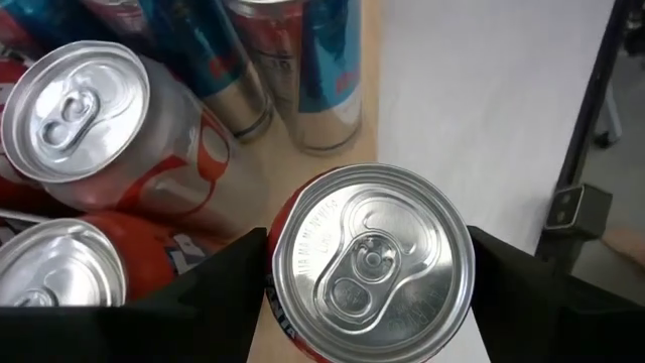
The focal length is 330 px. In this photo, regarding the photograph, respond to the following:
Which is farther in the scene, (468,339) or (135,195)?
(468,339)

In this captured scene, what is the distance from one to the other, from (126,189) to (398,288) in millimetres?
97

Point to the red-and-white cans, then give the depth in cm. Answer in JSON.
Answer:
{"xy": [91, 120], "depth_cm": 10.9}

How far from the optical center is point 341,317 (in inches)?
3.20

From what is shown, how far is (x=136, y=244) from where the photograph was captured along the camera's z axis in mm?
104

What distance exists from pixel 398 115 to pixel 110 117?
0.329 m

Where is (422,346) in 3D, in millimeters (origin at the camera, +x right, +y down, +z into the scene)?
(24, 39, 79)

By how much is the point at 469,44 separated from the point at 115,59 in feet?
1.331

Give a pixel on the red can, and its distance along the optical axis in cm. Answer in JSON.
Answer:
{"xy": [368, 264], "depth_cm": 8.5}

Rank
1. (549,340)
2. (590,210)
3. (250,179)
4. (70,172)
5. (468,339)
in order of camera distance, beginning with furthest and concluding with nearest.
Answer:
1. (468,339)
2. (590,210)
3. (250,179)
4. (70,172)
5. (549,340)

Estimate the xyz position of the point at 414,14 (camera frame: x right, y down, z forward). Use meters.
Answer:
(0.117, -0.223, 0.424)

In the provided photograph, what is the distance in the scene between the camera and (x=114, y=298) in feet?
0.305

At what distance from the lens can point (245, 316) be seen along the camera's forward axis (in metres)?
0.081

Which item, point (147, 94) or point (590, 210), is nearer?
point (147, 94)

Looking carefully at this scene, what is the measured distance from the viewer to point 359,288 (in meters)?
0.083

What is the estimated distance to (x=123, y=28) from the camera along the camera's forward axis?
0.126 metres

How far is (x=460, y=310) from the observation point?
8.1cm

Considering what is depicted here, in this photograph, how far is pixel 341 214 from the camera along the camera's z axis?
0.295 feet

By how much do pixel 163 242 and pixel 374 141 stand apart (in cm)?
15.5
